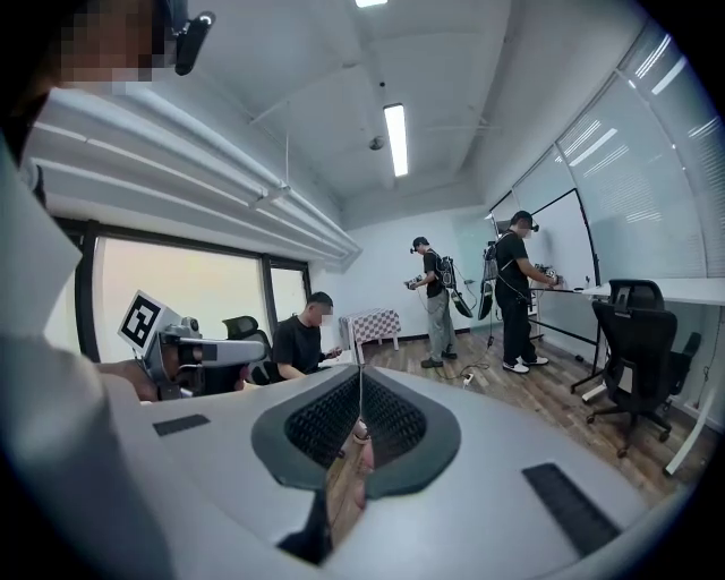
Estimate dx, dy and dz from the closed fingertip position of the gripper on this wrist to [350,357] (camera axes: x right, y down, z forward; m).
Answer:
(-0.144, 0.757, 1.722)

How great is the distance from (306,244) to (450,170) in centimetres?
330.5

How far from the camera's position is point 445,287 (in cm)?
200.6

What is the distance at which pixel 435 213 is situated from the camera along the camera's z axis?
3118 millimetres

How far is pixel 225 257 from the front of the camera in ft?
4.548

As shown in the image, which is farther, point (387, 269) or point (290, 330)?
point (387, 269)

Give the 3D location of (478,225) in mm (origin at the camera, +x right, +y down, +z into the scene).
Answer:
(2232, -1158, 2871)

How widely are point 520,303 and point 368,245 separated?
9.150 ft

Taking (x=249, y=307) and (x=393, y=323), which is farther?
(x=393, y=323)

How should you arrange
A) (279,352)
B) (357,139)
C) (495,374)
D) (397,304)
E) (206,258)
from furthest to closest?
(397,304), (357,139), (495,374), (206,258), (279,352)

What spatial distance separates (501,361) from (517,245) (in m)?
1.430

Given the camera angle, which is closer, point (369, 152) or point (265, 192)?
point (265, 192)

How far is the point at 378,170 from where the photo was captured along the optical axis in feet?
9.353

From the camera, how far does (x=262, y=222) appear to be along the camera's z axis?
1447 millimetres

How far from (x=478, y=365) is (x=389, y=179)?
139.75 inches

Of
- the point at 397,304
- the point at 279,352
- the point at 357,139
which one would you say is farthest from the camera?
the point at 397,304

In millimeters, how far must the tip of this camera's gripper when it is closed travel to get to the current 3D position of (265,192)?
1460

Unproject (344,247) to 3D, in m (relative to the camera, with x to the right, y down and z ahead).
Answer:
(-0.348, -0.691, 3.058)

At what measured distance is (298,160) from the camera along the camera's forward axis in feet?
7.122

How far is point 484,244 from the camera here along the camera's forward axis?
2837 millimetres

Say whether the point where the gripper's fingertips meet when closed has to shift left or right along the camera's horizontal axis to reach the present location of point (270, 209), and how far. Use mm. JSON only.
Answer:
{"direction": "left", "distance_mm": 782}

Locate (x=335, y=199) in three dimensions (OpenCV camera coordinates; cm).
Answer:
(-61.3, -186.2, 347.1)

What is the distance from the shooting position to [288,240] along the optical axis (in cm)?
190.8

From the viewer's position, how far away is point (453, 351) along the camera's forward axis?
2144 mm

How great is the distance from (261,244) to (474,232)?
3488 millimetres

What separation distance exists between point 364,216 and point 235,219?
9.099 ft

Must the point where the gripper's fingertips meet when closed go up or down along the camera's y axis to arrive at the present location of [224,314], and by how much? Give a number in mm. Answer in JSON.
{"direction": "down", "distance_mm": 215}
